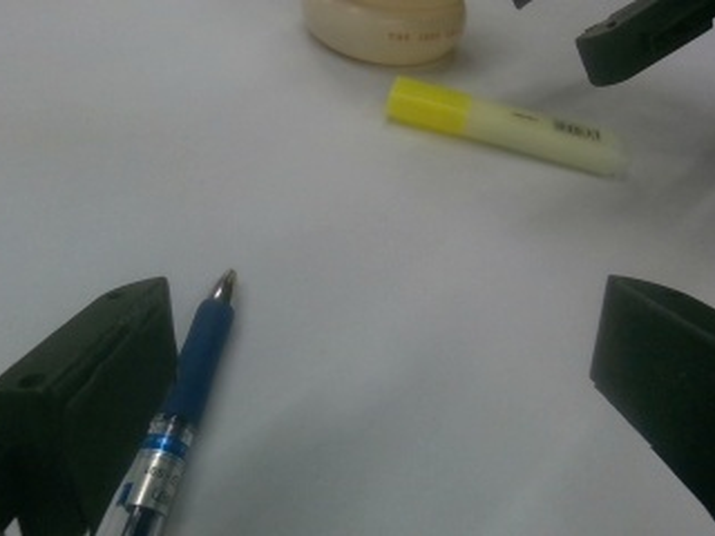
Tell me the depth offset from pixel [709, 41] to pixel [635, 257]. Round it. -18 centimetres.
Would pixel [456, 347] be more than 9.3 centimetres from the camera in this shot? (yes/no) Yes.
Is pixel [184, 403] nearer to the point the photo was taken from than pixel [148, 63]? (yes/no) Yes.
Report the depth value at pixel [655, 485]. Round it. 14 centimetres.
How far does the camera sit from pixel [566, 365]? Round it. 17 centimetres.
